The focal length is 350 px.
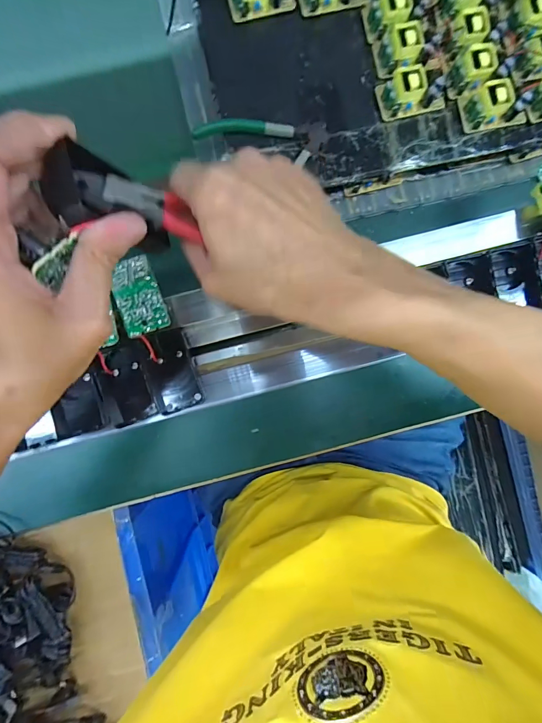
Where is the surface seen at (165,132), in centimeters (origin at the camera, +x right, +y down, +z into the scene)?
(-14.4, -31.3, 48.4)

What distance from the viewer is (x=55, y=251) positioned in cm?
16.9

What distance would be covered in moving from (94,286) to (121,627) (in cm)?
43.0

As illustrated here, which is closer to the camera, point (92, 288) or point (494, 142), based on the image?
point (92, 288)

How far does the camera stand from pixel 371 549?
35.5cm

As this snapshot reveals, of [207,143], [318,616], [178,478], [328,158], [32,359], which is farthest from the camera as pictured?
[178,478]

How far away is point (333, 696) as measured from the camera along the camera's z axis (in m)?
0.187

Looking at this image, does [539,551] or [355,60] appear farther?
[539,551]

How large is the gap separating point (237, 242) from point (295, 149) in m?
0.226

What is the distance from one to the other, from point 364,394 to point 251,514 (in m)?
0.222

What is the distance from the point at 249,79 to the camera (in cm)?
35.7

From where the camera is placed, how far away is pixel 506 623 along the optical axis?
244 mm

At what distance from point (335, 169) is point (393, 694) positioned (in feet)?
1.324

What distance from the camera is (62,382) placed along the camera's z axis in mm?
188

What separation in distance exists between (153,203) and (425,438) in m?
0.491

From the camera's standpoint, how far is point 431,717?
0.175m

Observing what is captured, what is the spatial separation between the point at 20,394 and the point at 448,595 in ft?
1.150

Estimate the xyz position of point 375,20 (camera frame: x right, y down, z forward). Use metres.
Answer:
(0.103, -0.335, 0.348)

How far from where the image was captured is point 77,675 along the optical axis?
15.68 inches

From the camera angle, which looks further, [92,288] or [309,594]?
[309,594]

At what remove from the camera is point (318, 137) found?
1.141ft

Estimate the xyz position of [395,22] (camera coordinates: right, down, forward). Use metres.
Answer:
(0.120, -0.328, 0.343)

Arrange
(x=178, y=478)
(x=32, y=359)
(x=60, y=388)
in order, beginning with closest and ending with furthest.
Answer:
1. (x=32, y=359)
2. (x=60, y=388)
3. (x=178, y=478)
